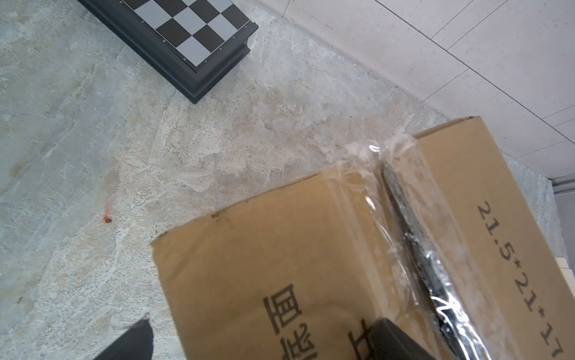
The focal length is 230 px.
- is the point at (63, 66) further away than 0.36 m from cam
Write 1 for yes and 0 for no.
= 0
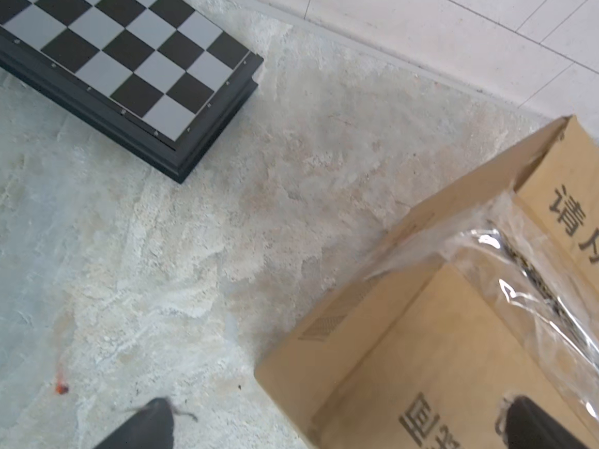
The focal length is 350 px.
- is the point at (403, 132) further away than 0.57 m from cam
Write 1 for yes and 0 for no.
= 0
